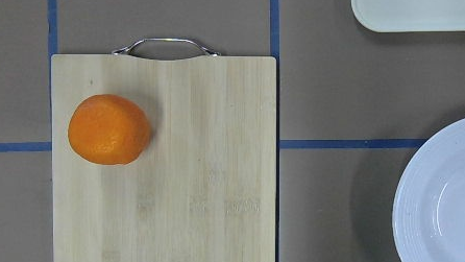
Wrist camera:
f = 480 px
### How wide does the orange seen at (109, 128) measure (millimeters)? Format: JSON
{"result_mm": 74}

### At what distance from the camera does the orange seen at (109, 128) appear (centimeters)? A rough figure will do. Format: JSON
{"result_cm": 46}

